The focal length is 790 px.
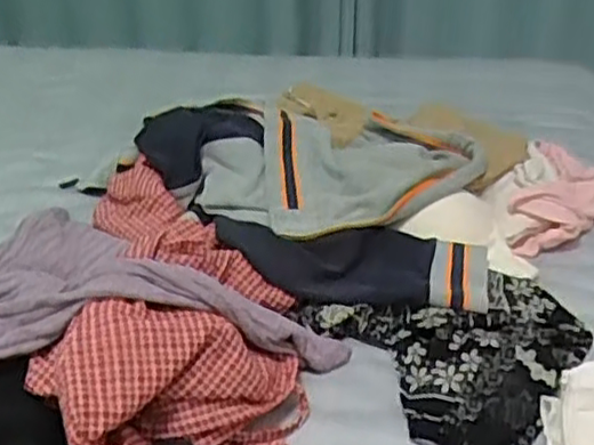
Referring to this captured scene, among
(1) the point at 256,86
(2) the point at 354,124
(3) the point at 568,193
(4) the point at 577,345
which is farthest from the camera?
(1) the point at 256,86

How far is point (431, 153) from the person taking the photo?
0.953m

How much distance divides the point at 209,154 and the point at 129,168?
0.104 meters

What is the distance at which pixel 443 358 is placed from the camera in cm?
76.4

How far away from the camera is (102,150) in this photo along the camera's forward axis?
1106 mm

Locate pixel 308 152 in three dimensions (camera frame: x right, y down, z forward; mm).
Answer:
(15, -87, 973)

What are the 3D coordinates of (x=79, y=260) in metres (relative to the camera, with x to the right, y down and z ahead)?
(-0.244, 0.043, 0.881)

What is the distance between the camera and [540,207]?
0.928 meters

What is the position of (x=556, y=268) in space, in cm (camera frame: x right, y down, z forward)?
(28.9, 5.1, 87.9)

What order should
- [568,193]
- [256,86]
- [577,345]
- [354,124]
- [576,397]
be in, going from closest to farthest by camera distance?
[576,397], [577,345], [568,193], [354,124], [256,86]

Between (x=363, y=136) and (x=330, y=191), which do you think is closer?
(x=330, y=191)

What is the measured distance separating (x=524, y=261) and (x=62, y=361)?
522 millimetres

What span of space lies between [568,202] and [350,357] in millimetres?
359

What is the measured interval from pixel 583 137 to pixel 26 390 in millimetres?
923

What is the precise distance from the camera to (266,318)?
0.736 meters

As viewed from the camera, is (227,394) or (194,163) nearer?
(227,394)

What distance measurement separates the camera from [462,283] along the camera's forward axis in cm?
81.4

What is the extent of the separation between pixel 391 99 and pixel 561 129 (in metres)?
0.274

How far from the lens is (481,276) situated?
0.831 metres

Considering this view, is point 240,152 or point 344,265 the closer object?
point 344,265

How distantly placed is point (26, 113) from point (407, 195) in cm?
61.6

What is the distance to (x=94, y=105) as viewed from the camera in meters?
1.194

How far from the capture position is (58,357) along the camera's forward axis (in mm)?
663
